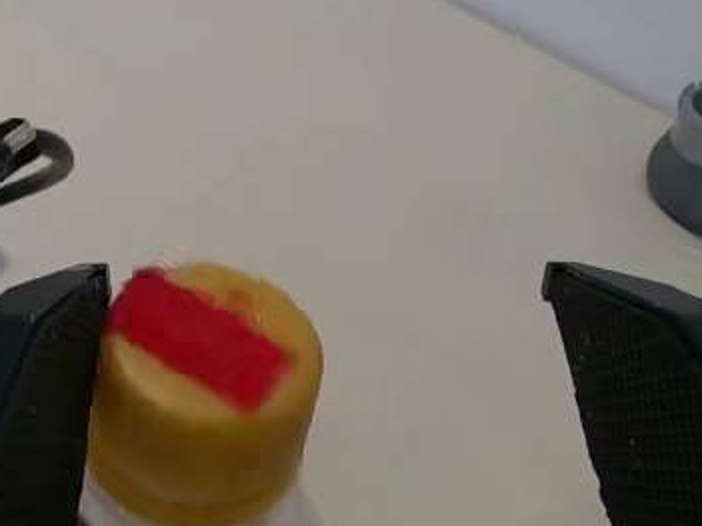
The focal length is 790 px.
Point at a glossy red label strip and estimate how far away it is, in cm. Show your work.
Location: (201, 339)
Opposite edges: (122, 292), (277, 385)
Size in the image = √((277 − 122)² + (385 − 292)²) = 181 px
True size ≈ 2.3 cm
Distance = focal length × true size ÷ size in the image = 790 × 2.3 ÷ 181 = 10.0 cm
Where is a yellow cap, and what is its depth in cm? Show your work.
Location: (191, 463)
Opposite edges: (99, 374), (308, 422)
Size in the image = √((308 − 99)² + (422 − 374)²) = 214 px
True size ≈ 2.5 cm
Distance = focal length × true size ÷ size in the image = 790 × 2.5 ÷ 214 = 9.2 cm
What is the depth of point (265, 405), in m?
0.091
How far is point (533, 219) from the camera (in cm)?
46.8
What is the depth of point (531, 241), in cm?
44.7
